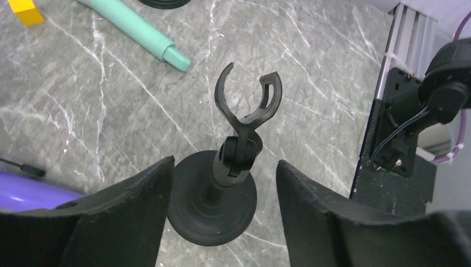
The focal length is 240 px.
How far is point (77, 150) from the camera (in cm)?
29.1
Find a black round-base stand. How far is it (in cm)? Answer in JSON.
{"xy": [210, 215], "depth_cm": 28.1}
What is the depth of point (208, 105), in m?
0.346
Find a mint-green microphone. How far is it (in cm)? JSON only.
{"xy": [156, 45], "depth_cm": 33.4}
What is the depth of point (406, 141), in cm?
37.9
